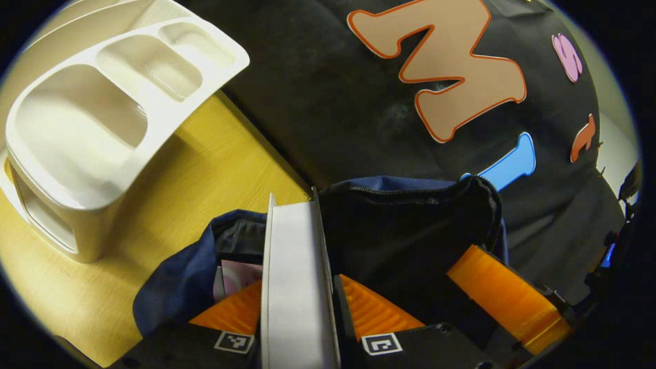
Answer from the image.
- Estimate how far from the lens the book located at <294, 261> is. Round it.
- 12 cm from the camera.
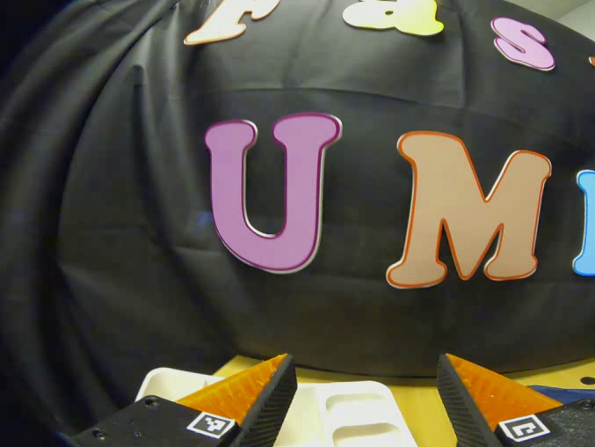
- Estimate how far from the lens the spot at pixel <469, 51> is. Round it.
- 37 cm from the camera.
